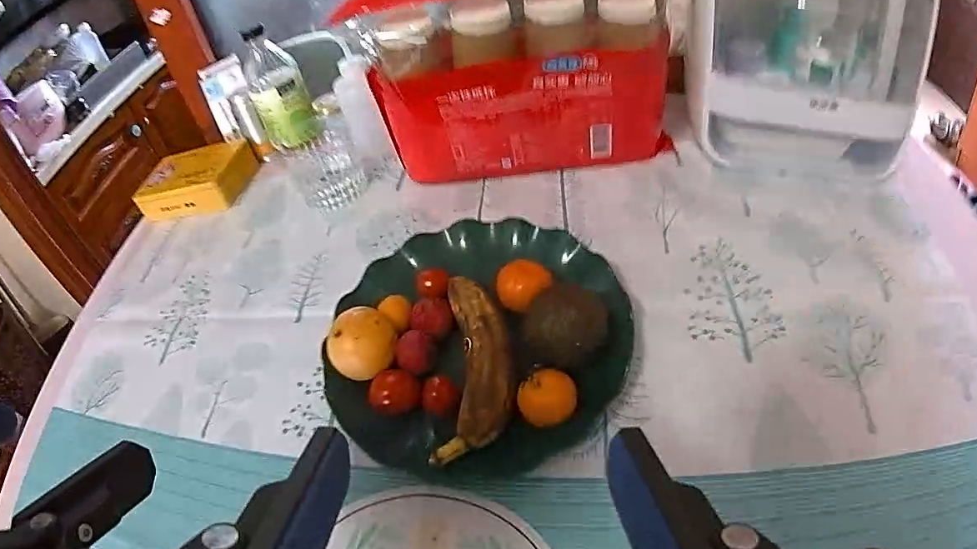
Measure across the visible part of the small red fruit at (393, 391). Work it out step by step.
True size ≈ 3.8 cm
Opposite edges: (368, 391), (420, 391)
Size in the image = 420 - 368 = 52 px
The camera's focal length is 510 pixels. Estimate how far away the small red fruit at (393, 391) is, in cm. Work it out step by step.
Depth = focal length · true size / size in the image = 510 · 3.8 / 52 = 37.3 cm
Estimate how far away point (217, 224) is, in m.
0.594
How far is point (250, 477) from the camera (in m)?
0.360
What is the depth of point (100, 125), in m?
1.196
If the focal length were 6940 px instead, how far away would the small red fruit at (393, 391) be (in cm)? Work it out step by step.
Depth = focal length · true size / size in the image = 6940 · 3.8 / 52 = 507.2 cm
